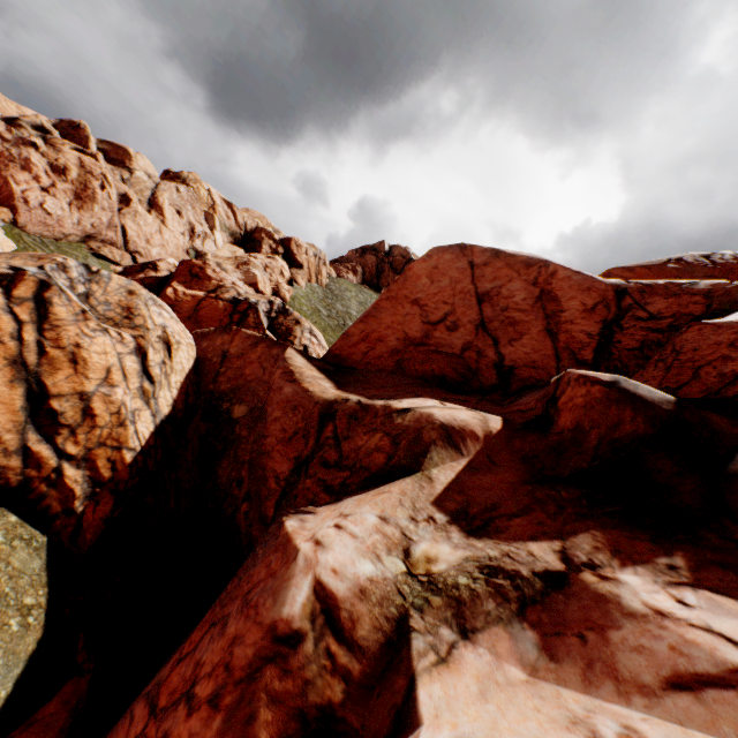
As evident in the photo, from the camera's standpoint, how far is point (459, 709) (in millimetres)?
4805

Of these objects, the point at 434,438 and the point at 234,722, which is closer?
the point at 234,722

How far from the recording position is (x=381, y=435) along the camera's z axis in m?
11.4

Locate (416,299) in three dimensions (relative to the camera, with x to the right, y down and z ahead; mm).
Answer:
(3035, -4425, 23406)

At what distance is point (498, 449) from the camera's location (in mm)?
11641

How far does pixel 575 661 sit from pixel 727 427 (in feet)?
25.7

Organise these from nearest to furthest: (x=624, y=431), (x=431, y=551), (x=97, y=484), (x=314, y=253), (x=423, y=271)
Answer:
(x=431, y=551) < (x=624, y=431) < (x=97, y=484) < (x=423, y=271) < (x=314, y=253)

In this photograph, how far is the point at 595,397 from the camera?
10891mm

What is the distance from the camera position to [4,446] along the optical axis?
33.7 feet

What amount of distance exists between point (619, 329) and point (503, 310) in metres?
5.84

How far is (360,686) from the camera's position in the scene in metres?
5.46

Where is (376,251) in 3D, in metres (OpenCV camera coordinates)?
(1.56, -24.40, 76.94)

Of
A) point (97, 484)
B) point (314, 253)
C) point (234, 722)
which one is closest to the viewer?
point (234, 722)

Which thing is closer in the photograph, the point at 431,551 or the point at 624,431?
the point at 431,551

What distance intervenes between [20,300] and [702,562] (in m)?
18.5

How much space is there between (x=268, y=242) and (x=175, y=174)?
12.8 metres

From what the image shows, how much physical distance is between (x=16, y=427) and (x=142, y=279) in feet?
50.2

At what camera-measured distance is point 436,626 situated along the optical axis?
5941 millimetres

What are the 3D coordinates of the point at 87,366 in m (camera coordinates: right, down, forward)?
(-9.25, -0.09, 12.10)

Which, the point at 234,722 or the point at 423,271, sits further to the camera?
the point at 423,271

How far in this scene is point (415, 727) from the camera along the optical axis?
4.61m

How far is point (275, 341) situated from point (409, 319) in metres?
8.77

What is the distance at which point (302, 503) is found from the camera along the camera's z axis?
1141 cm
